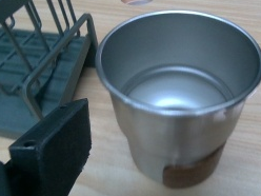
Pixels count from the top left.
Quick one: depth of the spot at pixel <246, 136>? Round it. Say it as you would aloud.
Sixteen centimetres.
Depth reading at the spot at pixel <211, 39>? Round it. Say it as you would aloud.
Thirteen centimetres.
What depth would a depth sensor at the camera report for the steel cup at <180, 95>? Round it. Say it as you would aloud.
Fifteen centimetres.
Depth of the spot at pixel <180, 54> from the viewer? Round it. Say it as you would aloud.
Fifteen centimetres.
